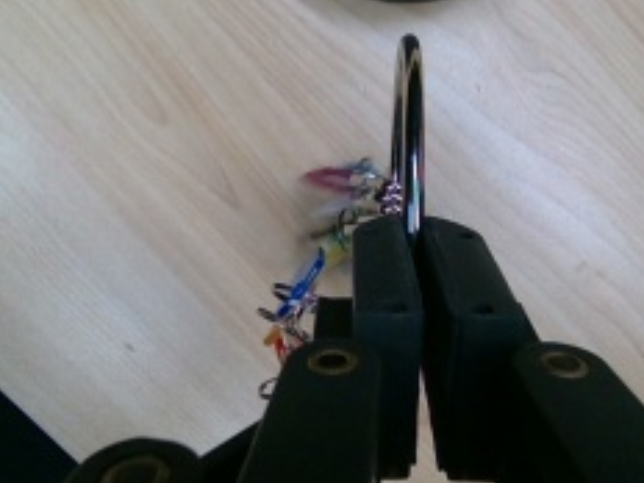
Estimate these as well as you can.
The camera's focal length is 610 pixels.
1. How far from the camera would you say the spot at pixel (79, 176) is? No need to be exact.
approximately 28 centimetres
2. Can you tell me which is farther away, the spot at pixel (478, 390) or the spot at pixel (598, 81)?
the spot at pixel (598, 81)
3. Is the camera more than 2.8 centimetres away from the spot at pixel (526, 381)?
yes
4. How far does the camera sit from the spot at pixel (587, 270)? No need to be exact.
approximately 30 centimetres
